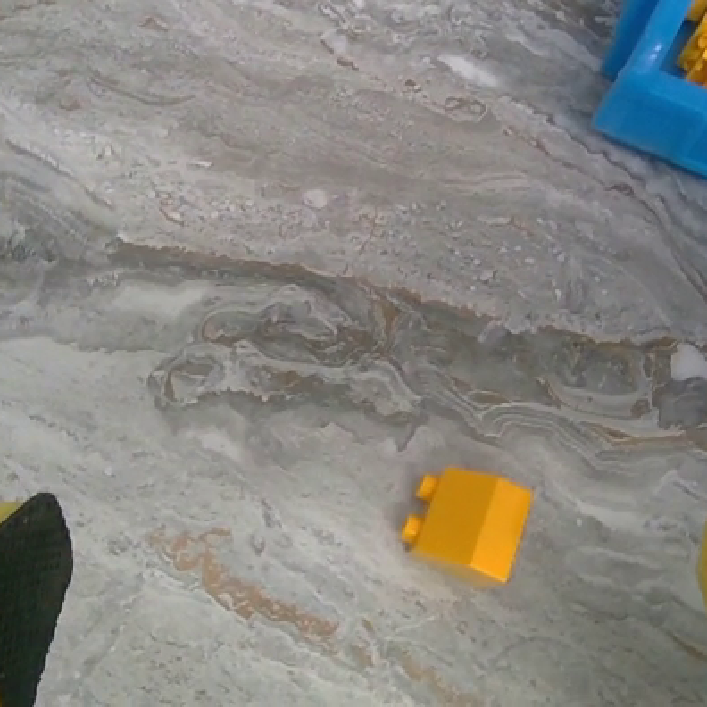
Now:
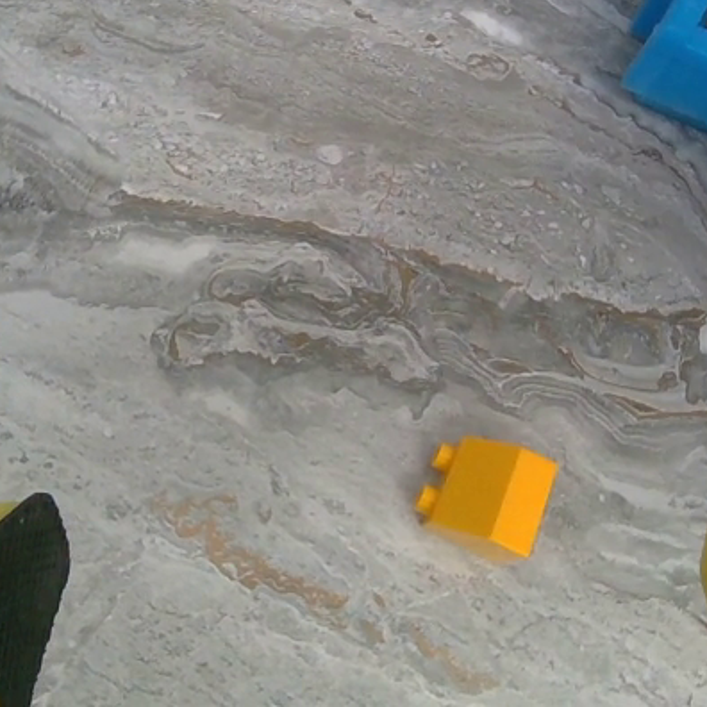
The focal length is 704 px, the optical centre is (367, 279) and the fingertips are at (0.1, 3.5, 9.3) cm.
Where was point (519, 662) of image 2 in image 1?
[502, 682]
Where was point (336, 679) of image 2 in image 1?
[328, 702]
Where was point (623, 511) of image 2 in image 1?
[600, 534]
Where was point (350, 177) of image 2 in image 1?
[335, 220]
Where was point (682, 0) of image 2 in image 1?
[644, 46]
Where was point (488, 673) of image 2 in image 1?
[472, 694]
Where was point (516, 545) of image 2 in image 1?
[495, 571]
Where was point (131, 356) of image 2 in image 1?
[129, 397]
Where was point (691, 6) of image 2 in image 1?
[652, 51]
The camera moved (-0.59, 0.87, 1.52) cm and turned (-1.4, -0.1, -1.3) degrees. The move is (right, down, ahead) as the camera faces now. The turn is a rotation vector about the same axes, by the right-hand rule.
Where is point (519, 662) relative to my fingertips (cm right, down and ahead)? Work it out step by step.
Same point in image 1: (502, 682)
Lens distortion: small
Corrected for the turn = (502, 682) rotated by (1.4, 0.1, 1.3) degrees = (493, 663)
Parallax in x = 493 − 519 = -26 px
Pixels from centre = 493 − 367 = 126 px
Depth = (focal length × move right − pixels from centre × move ahead) / parallax = (704 × (-0.59) − 126 × 1.52) / (-26) = (-415.36 − 191.52) / (-26) = -606.88 / (-26) = 23.3 cm
Right of the camera = (x − centre x) × depth / focal length = (519 − 367) × 23.3 / 704 = 5.0 cm
Down from the camera = (y − centre y) × depth / focal length = (662 − 279) × 23.3 / 704 = 12.7 cm
Offset = (right, down, depth) − fingertips = (5.0, 12.7, 23.3) − (0.1, 3.5, 9.3) = (4.9, 9.2, 14.0) cm
Would the fingertips close on that exact spot? no
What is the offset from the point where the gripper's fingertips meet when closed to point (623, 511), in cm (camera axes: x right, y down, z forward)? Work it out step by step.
Same point in image 1: (600, 534)
Lens distortion: small
Corrected for the turn = (600, 534) rotated by (1.4, 0.1, 1.3) degrees = (594, 520)
Parallax in x = 594 − 623 = -29 px
Pixels from centre = 594 − 367 = 227 px
Depth = (focal length × move right − pixels from centre × move ahead) / parallax = (704 × (-0.59) − 227 × 1.52) / (-29) = (-415.36 − 345.04) / (-29) = -760.4 / (-29) = 26.2 cm
Right of the camera = (x − centre x) × depth / focal length = (623 − 367) × 26.2 / 704 = 9.5 cm
Down from the camera = (y − centre y) × depth / focal length = (511 − 279) × 26.2 / 704 = 8.6 cm
Offset = (right, down, depth) − fingertips = (9.5, 8.6, 26.2) − (0.1, 3.5, 9.3) = (9.4, 5.1, 16.9) cm
Would the fingertips close on that exact spot? no
